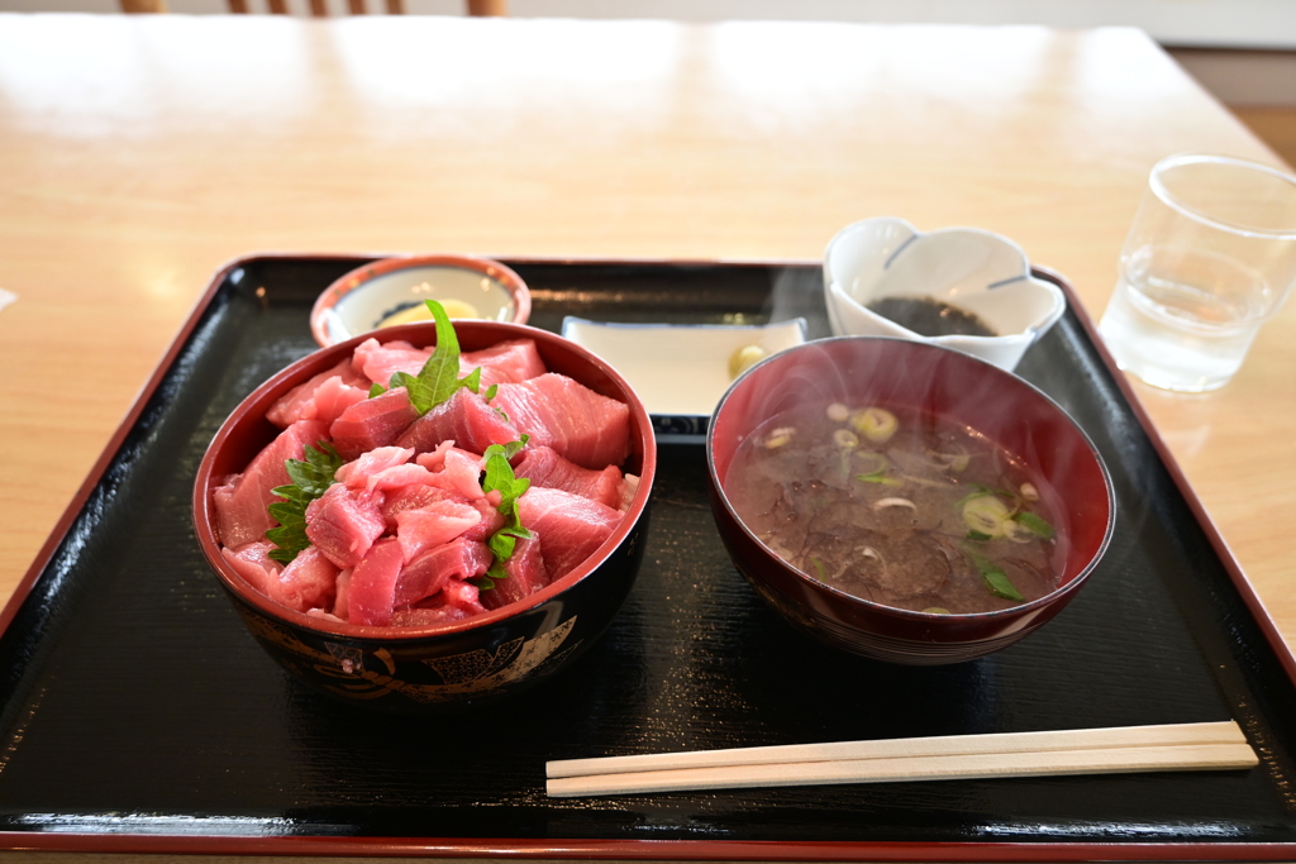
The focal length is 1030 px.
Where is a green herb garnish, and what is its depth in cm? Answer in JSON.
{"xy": [505, 506], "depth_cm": 29.4}
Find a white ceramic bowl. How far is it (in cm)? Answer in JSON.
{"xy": [939, 278], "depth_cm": 45.3}
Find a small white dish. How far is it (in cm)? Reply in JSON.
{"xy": [680, 361], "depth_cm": 44.4}
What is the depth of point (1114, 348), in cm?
45.8
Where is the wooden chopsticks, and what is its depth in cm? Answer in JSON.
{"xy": [914, 762], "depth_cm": 29.4}
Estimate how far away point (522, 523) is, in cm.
29.5
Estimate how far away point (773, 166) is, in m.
0.615
